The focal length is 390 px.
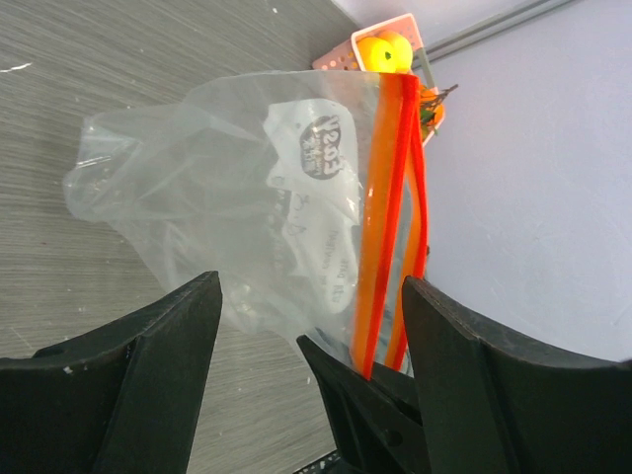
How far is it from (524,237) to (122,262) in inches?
26.72

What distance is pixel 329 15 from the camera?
0.649m

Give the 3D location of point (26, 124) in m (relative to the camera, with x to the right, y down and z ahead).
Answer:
(-0.213, -0.084, 0.282)

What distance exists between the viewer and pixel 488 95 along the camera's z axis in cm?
78.4

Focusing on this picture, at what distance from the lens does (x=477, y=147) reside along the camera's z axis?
78.8 centimetres

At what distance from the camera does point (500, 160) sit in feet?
2.489

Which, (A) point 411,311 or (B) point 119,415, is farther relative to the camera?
(A) point 411,311

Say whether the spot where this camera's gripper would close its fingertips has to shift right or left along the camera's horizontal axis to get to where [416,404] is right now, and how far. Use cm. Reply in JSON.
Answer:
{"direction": "right", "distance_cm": 5.1}

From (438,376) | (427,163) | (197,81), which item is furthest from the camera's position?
(427,163)

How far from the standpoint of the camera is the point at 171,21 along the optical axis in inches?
15.60

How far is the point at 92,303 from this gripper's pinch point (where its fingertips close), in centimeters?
23.2

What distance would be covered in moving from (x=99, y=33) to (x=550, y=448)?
1.359 ft

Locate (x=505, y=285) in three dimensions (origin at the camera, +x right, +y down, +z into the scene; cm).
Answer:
(35.9, 8.9, 73.3)

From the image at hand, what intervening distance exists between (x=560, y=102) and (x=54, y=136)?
2.571 ft

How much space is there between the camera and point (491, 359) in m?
0.076

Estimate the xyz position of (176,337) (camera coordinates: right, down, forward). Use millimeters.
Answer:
(-37, 26, 103)

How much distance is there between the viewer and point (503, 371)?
0.070 meters

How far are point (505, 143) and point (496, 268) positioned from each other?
0.801ft

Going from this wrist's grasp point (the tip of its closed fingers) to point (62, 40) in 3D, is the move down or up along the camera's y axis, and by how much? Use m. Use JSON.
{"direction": "up", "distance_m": 0.177}

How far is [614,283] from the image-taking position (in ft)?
2.065

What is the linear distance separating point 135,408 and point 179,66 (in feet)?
1.294

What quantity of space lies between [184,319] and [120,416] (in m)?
0.037

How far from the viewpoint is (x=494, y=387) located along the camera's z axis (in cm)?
7.4

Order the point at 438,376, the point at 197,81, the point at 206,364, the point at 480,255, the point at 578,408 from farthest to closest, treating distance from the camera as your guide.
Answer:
1. the point at 480,255
2. the point at 197,81
3. the point at 206,364
4. the point at 438,376
5. the point at 578,408

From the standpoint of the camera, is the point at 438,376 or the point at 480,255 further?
the point at 480,255

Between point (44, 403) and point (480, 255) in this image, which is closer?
point (44, 403)

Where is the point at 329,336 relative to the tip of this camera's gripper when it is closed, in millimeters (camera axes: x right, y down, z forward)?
(10, 39, 72)
